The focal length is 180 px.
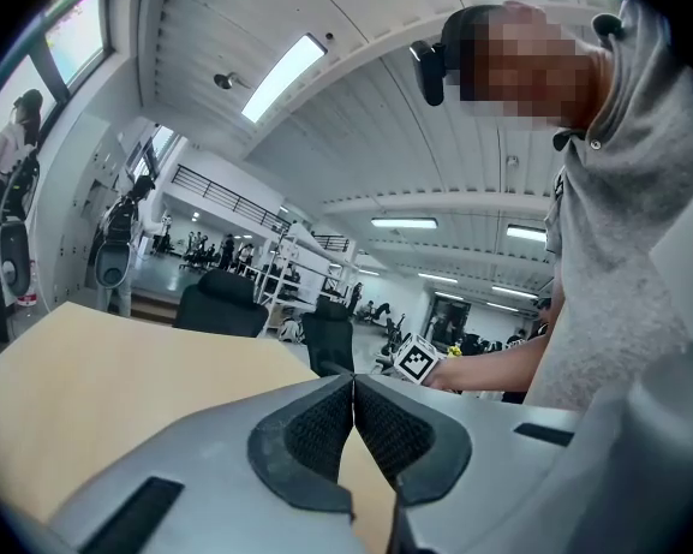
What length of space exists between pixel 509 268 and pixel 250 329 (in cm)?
484.8

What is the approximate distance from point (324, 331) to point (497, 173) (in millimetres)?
2458

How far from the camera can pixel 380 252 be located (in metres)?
4.45

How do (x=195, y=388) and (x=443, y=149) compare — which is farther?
(x=443, y=149)

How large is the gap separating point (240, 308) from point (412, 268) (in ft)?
14.44

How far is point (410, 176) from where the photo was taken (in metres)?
2.21

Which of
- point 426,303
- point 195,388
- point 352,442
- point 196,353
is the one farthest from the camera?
point 426,303

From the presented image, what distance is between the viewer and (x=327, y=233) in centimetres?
489.1

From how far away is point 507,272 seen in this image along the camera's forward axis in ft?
11.14

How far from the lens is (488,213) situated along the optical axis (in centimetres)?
220.0

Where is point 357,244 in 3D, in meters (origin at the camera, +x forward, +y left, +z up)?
(4.283, -0.256, 0.775)

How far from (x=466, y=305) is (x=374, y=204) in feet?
11.96

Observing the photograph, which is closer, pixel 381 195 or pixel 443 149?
pixel 443 149

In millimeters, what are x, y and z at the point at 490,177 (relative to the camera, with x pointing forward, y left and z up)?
(1640, -1666, 1183)

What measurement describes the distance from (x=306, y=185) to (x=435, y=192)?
2.27 meters

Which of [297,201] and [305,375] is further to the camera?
[297,201]

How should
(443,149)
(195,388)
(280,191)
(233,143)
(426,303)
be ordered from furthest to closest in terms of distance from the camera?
(426,303) > (280,191) > (233,143) > (443,149) > (195,388)

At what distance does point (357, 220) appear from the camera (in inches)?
152.81

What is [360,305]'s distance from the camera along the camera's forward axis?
194.77 inches

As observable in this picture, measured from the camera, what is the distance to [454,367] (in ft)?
1.01

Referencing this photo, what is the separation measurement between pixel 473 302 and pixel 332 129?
16.634 feet

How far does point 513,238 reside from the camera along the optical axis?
2419 mm

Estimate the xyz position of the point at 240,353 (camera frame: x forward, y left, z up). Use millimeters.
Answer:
(623, 419, -301)
